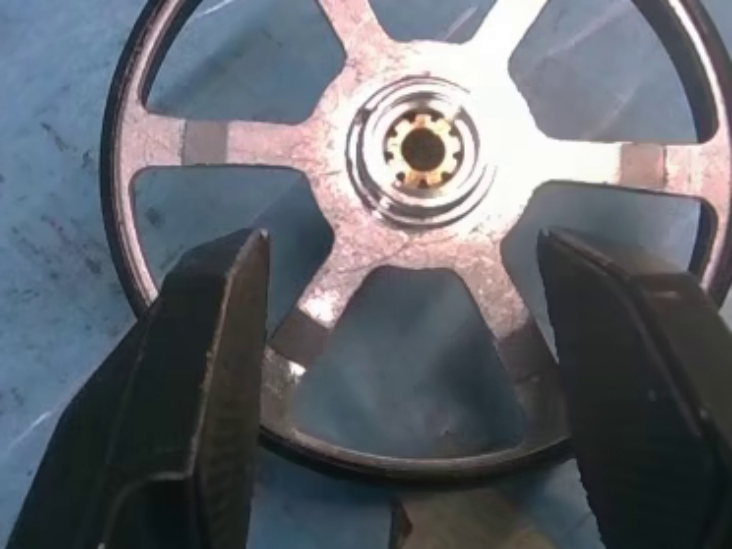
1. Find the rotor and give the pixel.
column 420, row 152
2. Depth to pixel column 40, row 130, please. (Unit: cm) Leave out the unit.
13.0
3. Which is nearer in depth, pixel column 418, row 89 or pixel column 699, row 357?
pixel column 699, row 357
